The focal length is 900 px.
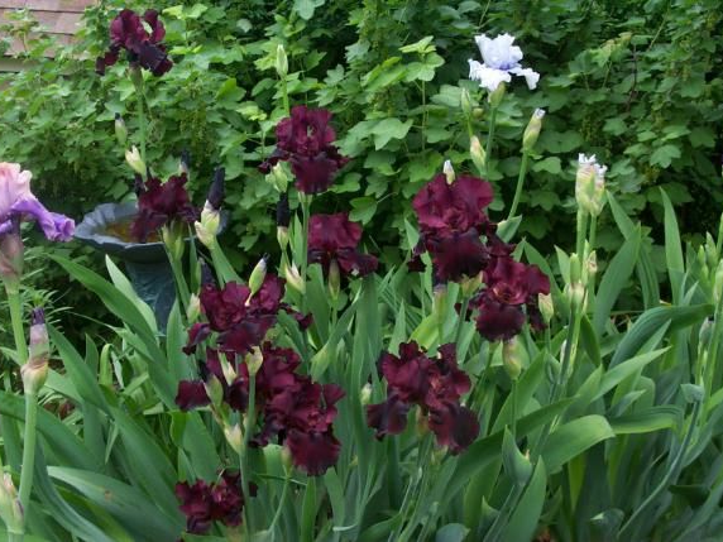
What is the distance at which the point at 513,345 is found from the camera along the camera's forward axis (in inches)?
53.3

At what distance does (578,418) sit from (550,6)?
2.01 metres

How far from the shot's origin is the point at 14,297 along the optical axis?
3.76ft

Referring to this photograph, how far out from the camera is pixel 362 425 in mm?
1514

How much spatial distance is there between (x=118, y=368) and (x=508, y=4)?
6.48 feet

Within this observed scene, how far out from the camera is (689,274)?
220 centimetres

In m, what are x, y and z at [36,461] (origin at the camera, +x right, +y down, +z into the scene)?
(-0.51, 0.30, 1.40)

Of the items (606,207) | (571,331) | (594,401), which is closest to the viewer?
(571,331)

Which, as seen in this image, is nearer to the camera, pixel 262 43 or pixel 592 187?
pixel 592 187

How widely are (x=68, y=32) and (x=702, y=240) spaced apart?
3245mm

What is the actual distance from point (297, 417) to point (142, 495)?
21.2 inches

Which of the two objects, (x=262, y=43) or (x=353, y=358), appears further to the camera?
(x=262, y=43)

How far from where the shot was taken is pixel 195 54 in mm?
3247

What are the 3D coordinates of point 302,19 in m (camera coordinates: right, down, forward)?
(-0.22, -0.94, 3.37)

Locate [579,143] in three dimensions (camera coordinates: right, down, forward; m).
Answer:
(0.75, -0.44, 3.12)

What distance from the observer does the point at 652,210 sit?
3.14 meters

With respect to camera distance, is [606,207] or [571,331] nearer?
[571,331]

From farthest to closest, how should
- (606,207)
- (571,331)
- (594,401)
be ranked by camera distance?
(606,207) → (594,401) → (571,331)

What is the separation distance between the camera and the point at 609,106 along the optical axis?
10.6 feet

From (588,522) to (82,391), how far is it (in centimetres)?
98

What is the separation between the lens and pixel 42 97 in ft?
10.9

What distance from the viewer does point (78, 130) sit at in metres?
3.29

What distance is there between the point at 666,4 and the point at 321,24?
1.31 metres
